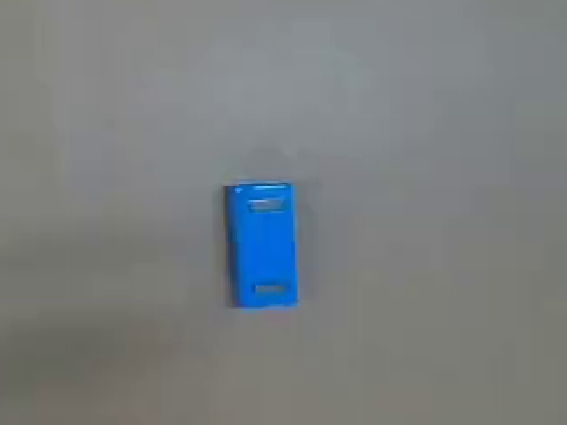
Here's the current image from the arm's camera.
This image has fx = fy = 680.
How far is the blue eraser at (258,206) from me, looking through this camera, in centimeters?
Somewhere near 58.3 cm.
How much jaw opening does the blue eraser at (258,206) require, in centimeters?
5.5 cm, roughly.
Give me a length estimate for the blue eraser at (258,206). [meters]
Somewhere around 0.108 m.
